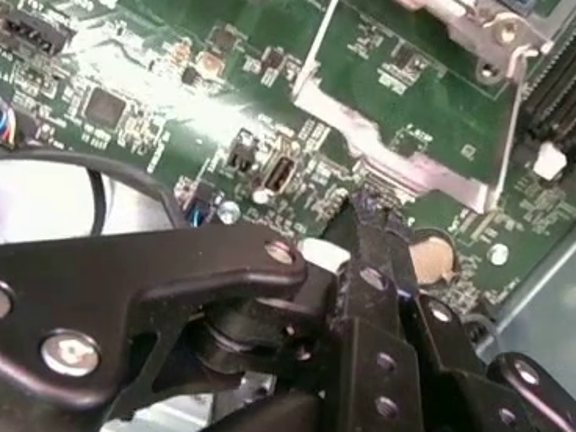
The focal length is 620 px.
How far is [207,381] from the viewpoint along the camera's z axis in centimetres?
10.4

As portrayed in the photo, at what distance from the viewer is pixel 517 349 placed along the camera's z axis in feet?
0.727

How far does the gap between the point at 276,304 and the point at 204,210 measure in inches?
4.56

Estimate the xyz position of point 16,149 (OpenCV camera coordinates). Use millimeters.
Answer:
(-86, -21, 204)

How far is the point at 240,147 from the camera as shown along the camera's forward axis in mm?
213

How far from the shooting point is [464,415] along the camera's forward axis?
3.56 inches

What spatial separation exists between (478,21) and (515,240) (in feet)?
0.271

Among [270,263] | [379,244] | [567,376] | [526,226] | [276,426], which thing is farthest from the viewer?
[526,226]

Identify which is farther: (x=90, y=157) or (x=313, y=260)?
(x=90, y=157)

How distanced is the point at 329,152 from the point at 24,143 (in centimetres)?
10.0

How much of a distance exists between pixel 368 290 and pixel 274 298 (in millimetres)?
20

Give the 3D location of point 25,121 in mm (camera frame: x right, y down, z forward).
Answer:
(-86, -31, 211)

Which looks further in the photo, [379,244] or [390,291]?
[379,244]

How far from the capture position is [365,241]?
0.143 metres

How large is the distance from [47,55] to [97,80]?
1.6cm

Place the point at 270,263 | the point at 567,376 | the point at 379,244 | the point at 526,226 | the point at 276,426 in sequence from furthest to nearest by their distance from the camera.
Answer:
the point at 526,226 → the point at 567,376 → the point at 379,244 → the point at 270,263 → the point at 276,426

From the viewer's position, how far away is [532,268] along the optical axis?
23.2 cm

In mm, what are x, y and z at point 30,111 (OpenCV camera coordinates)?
(-83, -33, 210)

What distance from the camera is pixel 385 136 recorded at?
210mm

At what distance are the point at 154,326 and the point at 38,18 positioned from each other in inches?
5.57

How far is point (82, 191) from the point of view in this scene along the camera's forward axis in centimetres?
23.6

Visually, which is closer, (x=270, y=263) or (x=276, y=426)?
(x=276, y=426)

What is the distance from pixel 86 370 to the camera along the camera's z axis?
69 mm
